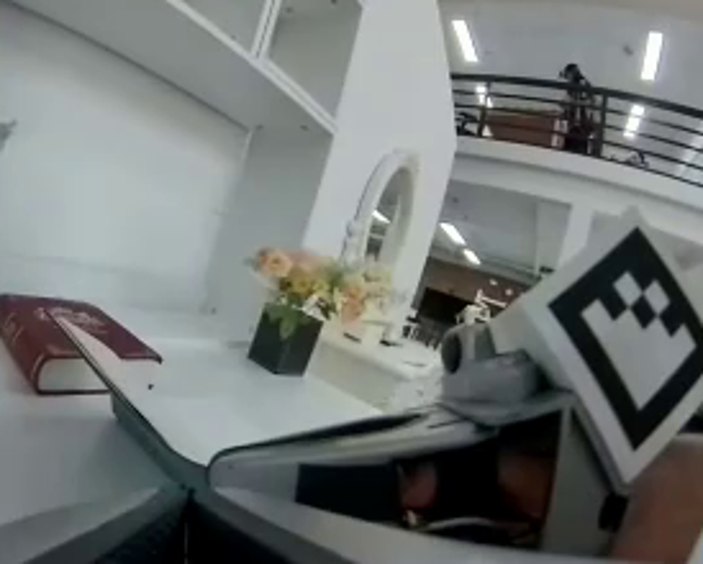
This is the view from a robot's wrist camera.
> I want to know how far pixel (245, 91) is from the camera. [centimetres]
70.6cm
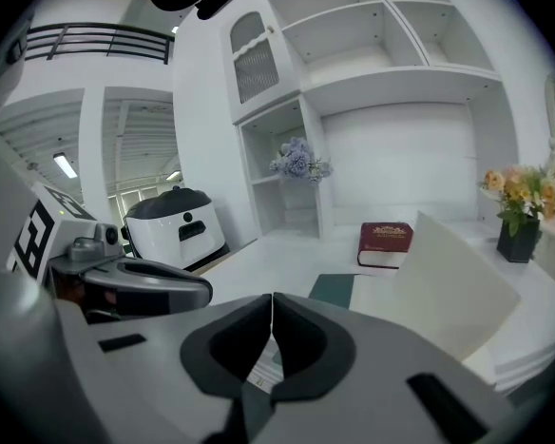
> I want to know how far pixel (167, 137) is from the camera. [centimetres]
241.6cm
